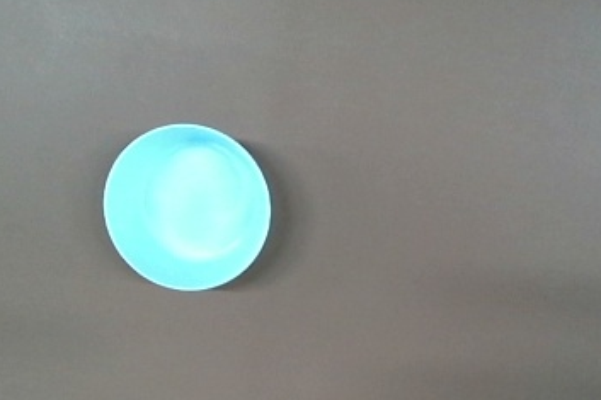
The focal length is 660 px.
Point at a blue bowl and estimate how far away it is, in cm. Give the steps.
Location: (186, 191)
Endpoints: (104, 207), (269, 207)
Apparent size = 269 - 104 = 165 px
Physical size ≈ 11.9 cm
Depth = focal length × physical size / apparent size = 660 × 11.9 / 165 = 47.6 cm
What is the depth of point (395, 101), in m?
0.493
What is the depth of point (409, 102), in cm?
49.3
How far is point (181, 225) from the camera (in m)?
0.512
